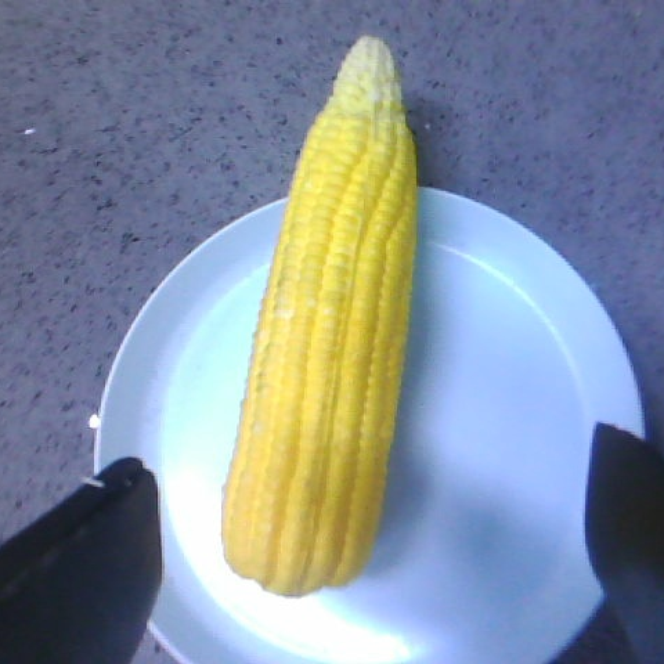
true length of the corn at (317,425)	17.4 cm
